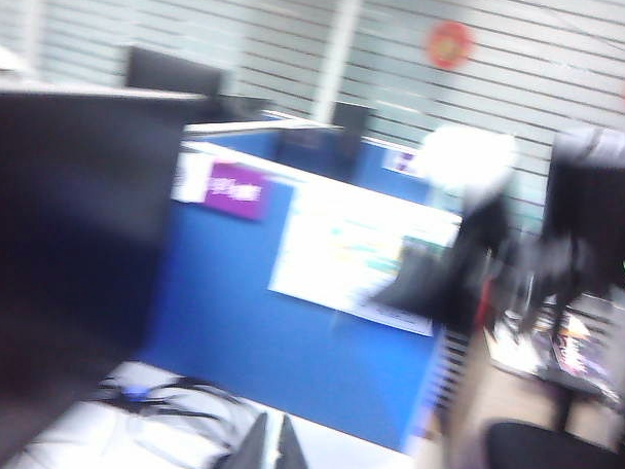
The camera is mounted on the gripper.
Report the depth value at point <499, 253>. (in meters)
0.312
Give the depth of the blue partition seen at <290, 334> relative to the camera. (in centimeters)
84.9
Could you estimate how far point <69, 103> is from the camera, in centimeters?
36.8
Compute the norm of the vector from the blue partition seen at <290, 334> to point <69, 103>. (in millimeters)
578
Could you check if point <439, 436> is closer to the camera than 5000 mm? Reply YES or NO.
YES
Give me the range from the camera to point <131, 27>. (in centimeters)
214.1
